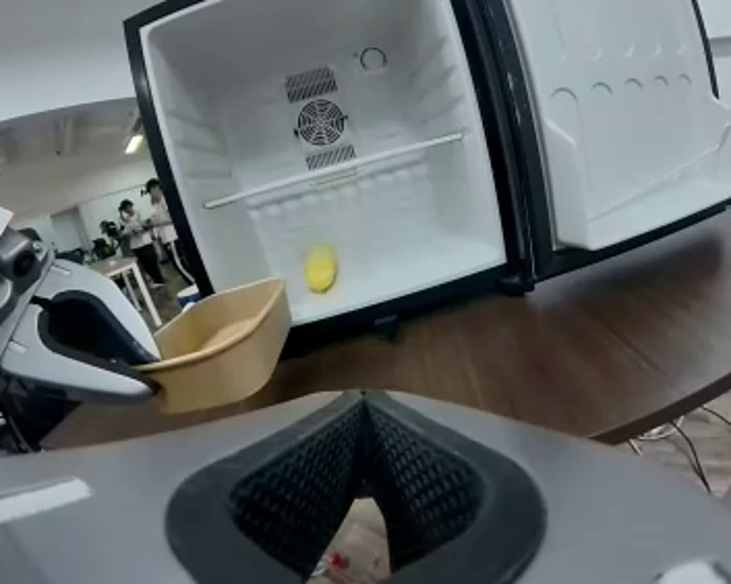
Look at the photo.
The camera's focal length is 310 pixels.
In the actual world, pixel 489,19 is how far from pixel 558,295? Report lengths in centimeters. 35.1
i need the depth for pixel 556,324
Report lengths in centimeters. 33.3
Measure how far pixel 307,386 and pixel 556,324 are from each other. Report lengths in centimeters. 29.4
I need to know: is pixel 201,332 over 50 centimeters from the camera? Nope.
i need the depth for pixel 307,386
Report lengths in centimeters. 36.6
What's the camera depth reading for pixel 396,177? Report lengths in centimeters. 55.5
